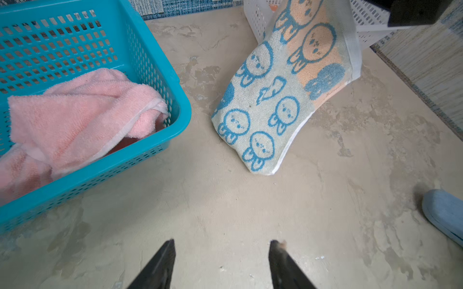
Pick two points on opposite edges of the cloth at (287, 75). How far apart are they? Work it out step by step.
Real size ≈ 12.0 cm
Edges: (256, 48), (321, 105)
Size in pixels = sqrt((321 - 256)^2 + (105 - 48)^2) = 86 px
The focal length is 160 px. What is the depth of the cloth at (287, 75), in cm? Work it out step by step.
Depth = focal length * real size / size in pixels = 160 * 12.0 / 86 = 22.3 cm
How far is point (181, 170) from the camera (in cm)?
26.7
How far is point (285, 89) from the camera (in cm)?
23.5
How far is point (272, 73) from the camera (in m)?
0.239
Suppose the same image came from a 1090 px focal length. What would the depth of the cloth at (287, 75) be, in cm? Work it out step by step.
Depth = focal length * real size / size in pixels = 1090 * 12.0 / 86 = 152.1 cm
